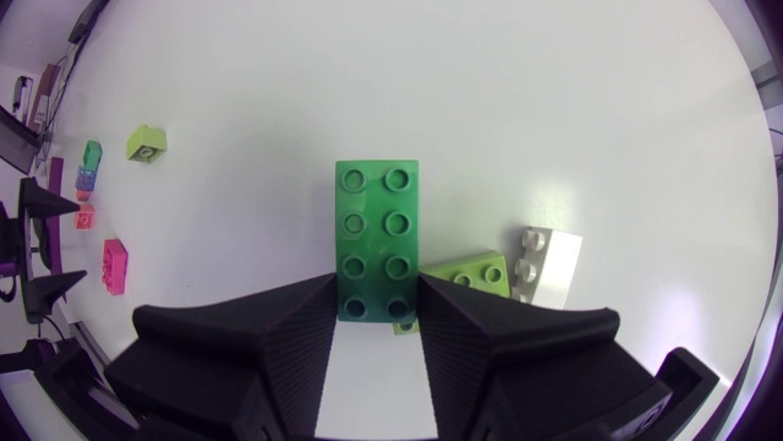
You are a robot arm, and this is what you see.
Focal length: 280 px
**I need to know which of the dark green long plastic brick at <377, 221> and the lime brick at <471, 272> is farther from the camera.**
The lime brick.

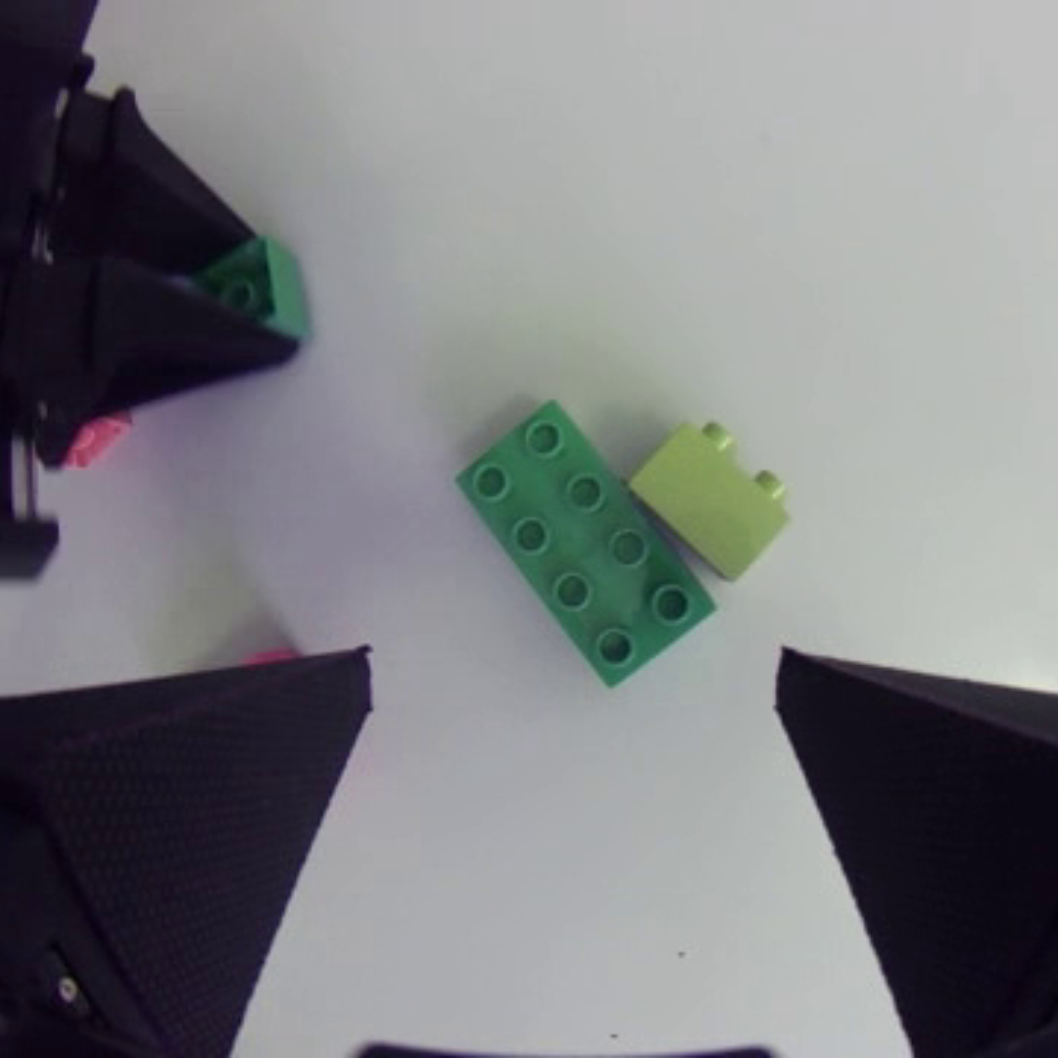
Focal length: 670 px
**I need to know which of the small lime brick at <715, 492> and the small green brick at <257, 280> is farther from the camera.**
The small green brick.

